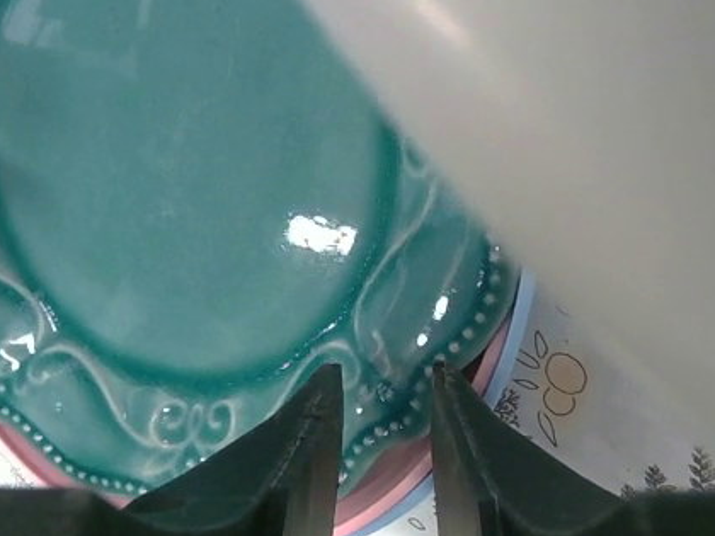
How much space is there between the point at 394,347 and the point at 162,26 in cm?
11.3

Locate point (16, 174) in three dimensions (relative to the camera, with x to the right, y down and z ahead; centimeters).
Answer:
(-11.0, -3.0, 22.1)

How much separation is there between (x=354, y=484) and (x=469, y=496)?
0.313 ft

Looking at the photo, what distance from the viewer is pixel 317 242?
180 millimetres

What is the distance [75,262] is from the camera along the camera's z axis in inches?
8.50

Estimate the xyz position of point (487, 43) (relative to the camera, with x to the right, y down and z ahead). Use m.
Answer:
(0.031, -0.053, 0.160)

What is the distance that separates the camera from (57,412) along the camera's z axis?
0.682ft

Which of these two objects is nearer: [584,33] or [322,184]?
[584,33]

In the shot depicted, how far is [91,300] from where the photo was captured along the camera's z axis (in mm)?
215

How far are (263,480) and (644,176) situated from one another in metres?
0.112

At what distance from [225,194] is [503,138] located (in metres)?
0.078

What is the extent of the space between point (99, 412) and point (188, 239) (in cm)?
6.1

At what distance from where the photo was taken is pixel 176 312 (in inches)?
7.97

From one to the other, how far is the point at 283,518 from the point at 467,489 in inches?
0.97

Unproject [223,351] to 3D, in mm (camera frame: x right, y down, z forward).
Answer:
(-39, 25, 197)

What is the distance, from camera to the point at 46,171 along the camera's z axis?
0.709ft

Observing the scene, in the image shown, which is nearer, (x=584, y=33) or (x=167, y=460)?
(x=584, y=33)

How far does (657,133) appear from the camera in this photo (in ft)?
0.483

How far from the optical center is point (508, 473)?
0.276 ft

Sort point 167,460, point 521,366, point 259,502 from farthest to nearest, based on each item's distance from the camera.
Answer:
1. point 167,460
2. point 521,366
3. point 259,502

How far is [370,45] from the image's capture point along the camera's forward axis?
17.1 centimetres

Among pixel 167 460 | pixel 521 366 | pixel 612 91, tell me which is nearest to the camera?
pixel 612 91

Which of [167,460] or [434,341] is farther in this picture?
[167,460]
